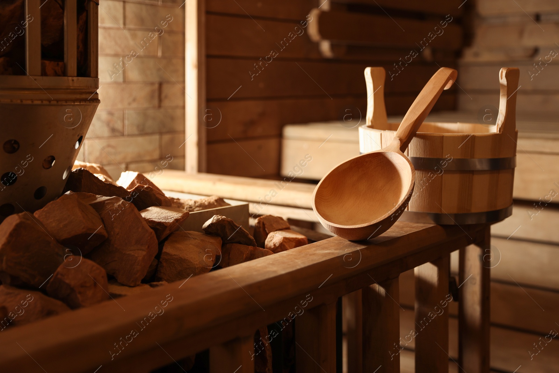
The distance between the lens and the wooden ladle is 1.3 m.
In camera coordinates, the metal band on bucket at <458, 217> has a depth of 1.3 m.
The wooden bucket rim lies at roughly 1.3 m from the camera.
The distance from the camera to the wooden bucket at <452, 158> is 1.3 m.
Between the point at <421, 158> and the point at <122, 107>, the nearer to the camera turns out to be the point at <421, 158>.
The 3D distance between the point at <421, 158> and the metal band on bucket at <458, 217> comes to 0.1 m.
